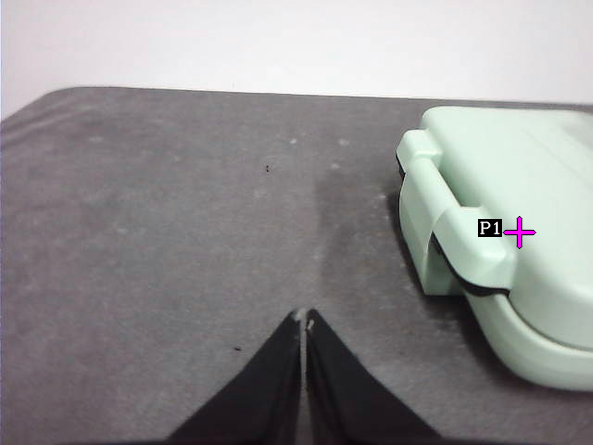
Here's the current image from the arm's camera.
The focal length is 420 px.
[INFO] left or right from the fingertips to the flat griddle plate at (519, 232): Right.
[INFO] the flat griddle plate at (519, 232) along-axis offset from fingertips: 99 mm.
